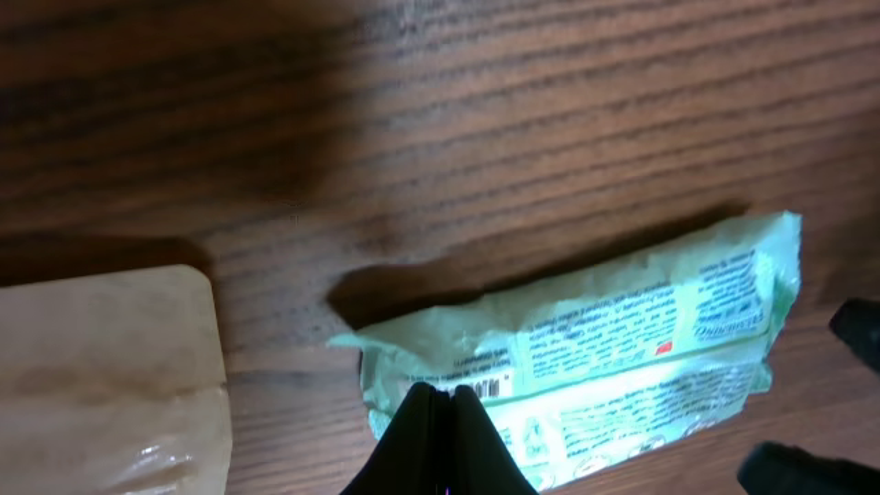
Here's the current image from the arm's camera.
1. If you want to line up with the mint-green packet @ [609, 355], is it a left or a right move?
The mint-green packet @ [609, 355]? right.
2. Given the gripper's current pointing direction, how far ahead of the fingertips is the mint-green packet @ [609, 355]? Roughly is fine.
The mint-green packet @ [609, 355] is 2 centimetres ahead.
